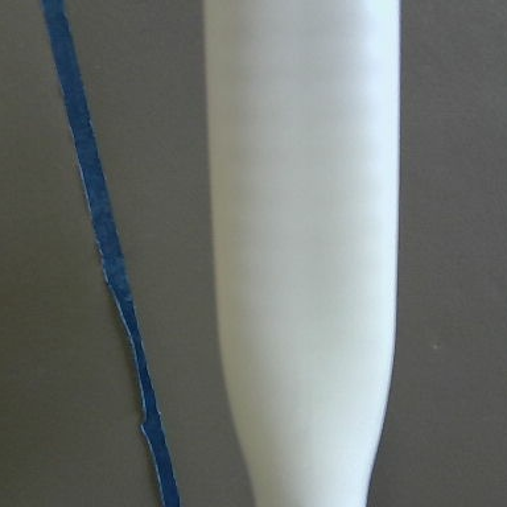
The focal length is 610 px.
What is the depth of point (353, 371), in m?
0.111
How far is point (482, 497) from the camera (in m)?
0.250
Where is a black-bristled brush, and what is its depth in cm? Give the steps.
Location: (304, 222)
Edge pixels: (215, 274), (396, 274)
Apparent size = 396 - 215 = 181 px
True size: about 3.5 cm
Depth = focal length * true size / apparent size = 610 * 3.5 / 181 = 11.8 cm
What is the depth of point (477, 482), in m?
0.249
